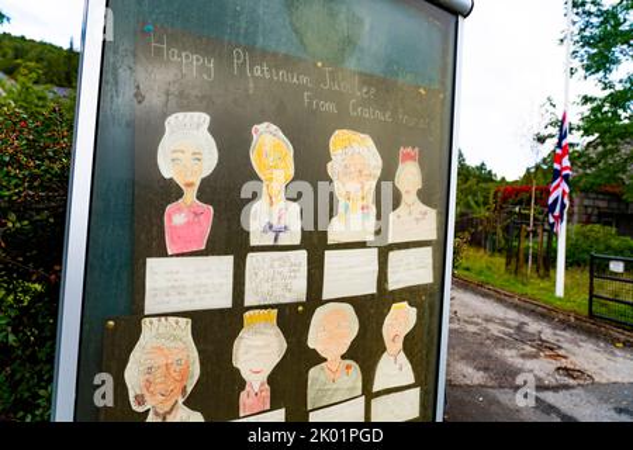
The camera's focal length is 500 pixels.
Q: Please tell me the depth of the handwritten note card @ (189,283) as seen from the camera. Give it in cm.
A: About 94.9 centimetres.
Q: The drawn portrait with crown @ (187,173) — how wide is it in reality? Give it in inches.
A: About 3.6 inches.
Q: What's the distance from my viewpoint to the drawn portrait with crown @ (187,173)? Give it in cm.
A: About 94.4 centimetres.
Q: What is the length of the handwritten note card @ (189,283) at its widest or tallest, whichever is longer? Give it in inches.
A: About 6.5 inches.
